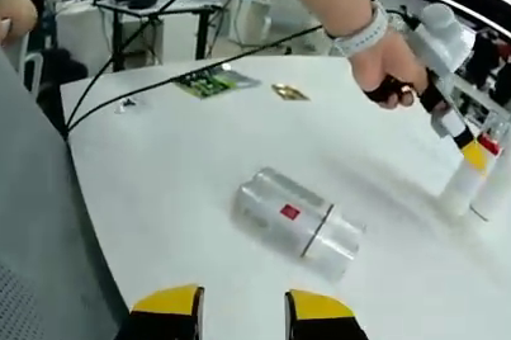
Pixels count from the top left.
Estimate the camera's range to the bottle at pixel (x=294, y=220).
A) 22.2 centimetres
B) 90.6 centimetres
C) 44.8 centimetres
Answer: A
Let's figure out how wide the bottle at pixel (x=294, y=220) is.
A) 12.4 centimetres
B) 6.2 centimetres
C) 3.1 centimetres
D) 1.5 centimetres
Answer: B
